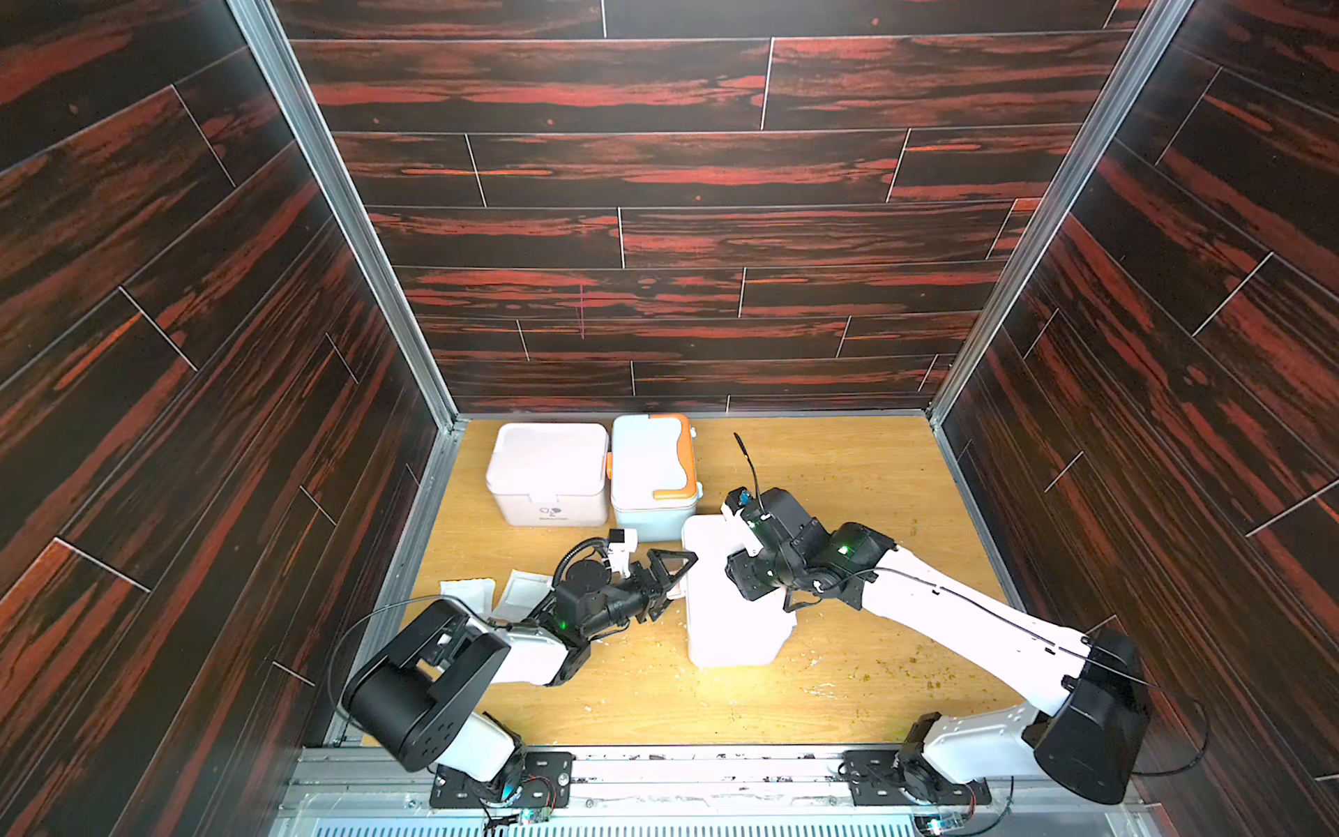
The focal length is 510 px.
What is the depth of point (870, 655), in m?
0.871
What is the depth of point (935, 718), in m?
0.671
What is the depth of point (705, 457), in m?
1.151
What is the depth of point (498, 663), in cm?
48.5
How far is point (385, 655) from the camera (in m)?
0.472
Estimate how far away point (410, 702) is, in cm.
44.5
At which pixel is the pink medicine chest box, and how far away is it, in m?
(540, 475), 0.931 m
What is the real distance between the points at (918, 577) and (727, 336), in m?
0.692
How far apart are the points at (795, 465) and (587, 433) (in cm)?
46.3
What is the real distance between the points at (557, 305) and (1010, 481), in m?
0.952
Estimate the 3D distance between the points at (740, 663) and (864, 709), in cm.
20.6
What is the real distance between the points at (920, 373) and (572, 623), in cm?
96.2
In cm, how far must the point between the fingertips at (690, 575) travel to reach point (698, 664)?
15.6
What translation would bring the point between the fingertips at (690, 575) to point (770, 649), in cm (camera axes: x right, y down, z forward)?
12.7, 11.4, -1.4
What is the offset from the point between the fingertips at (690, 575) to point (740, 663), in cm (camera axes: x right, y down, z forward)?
8.4, 15.4, 2.9
